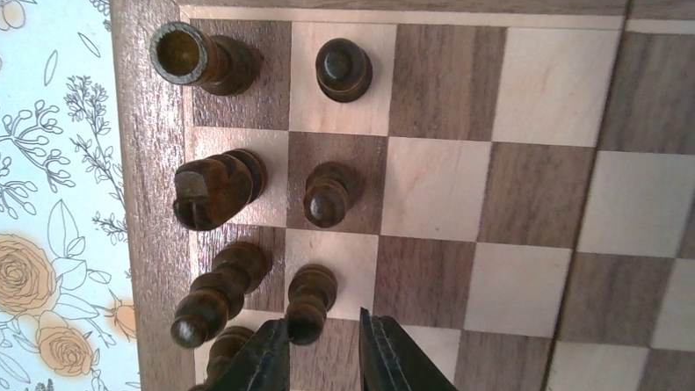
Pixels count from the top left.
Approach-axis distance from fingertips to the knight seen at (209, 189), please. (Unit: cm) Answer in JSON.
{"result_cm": 0.5}

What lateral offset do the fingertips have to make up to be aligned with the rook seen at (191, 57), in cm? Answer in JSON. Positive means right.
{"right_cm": -3.2}

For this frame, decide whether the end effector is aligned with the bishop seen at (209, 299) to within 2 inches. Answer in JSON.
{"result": true}

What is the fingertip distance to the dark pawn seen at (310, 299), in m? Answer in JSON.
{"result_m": 0.014}

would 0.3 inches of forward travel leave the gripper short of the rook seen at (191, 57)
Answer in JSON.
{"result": true}

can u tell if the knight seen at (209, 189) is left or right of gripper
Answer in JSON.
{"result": "left"}

